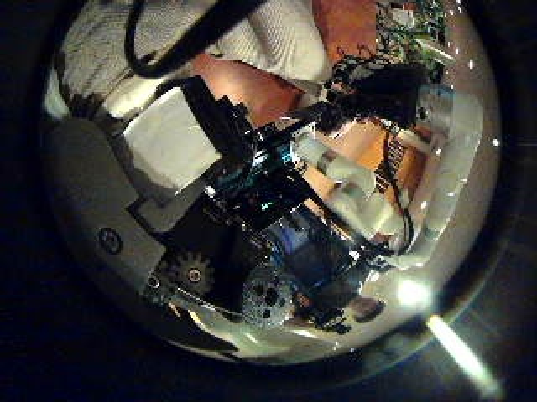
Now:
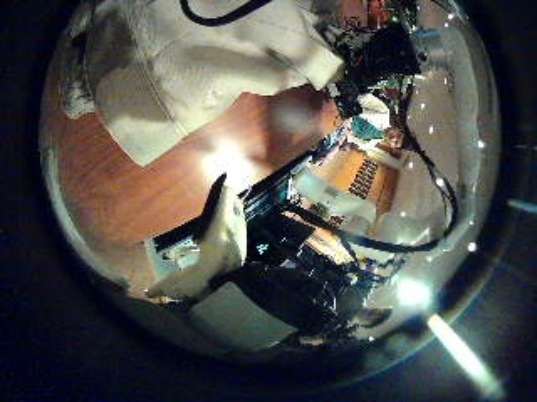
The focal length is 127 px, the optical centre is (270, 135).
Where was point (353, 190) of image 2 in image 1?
[379, 171]
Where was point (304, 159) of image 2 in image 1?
[306, 125]
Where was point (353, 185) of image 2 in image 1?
[379, 165]
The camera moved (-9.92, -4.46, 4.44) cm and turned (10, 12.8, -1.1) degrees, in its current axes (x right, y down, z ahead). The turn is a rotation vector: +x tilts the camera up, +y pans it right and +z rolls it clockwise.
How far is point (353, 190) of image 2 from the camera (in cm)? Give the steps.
Match in image 1: (379, 171)
Lens distortion: too large to triangulate
Estimated depth ≈ 438.4 cm
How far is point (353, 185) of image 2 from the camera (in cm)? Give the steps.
Match in image 1: (379, 165)
Lens distortion: too large to triangulate
Estimated depth ≈ 450.5 cm
